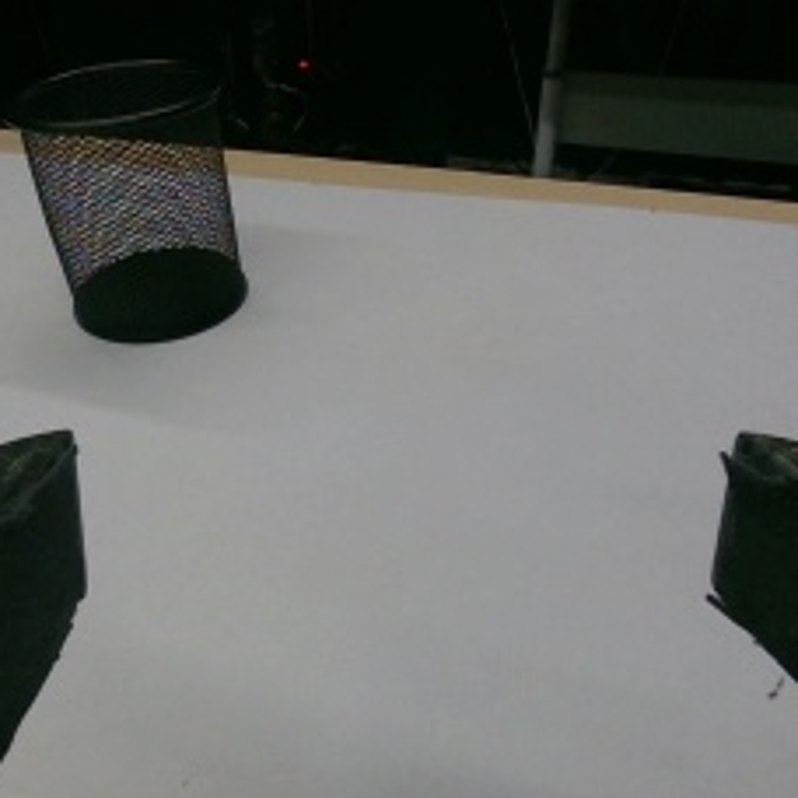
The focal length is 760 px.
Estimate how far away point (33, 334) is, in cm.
34.9
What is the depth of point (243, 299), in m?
0.363
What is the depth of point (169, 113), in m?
0.284
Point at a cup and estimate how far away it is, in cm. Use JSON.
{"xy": [117, 134], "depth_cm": 28.1}
